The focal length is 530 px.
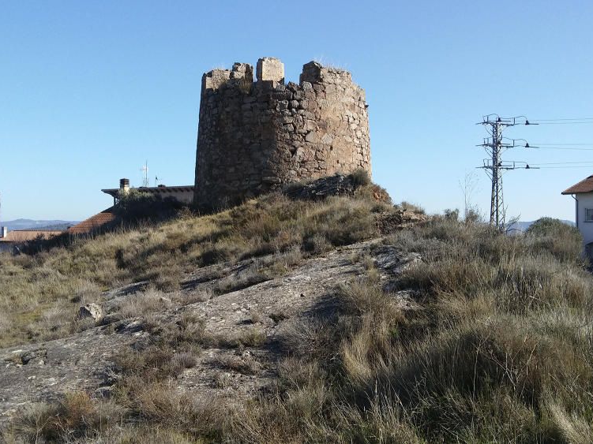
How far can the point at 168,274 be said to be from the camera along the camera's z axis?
31.7 ft

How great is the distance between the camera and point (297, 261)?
8.54m

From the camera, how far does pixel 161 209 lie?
16771mm

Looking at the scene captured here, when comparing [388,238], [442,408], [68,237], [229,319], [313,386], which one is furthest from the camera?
[68,237]

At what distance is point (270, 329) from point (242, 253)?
13.4 feet

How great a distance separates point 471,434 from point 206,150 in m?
12.5

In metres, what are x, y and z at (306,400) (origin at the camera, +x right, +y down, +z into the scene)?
(0.08, 1.33, 3.97)

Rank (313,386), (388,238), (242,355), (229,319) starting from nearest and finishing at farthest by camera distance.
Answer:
(313,386) < (242,355) < (229,319) < (388,238)

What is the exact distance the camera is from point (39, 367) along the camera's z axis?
580 centimetres

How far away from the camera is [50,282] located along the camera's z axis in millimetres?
11035

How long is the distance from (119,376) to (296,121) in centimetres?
946

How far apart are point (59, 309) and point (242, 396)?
18.2 ft

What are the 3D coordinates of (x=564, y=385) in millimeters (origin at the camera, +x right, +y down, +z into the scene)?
(1707, 1043, 3456)

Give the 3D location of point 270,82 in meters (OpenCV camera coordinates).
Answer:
(-0.66, -3.55, 13.48)

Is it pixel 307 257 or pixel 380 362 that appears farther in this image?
pixel 307 257

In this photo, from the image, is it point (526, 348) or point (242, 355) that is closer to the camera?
point (526, 348)

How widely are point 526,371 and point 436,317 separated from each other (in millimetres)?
1602

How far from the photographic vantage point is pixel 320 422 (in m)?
3.71

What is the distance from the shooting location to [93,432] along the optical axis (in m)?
3.99

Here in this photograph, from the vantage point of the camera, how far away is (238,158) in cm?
1382

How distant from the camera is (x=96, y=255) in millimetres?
12642

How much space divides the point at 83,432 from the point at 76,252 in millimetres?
9980

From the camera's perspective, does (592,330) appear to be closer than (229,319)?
Yes
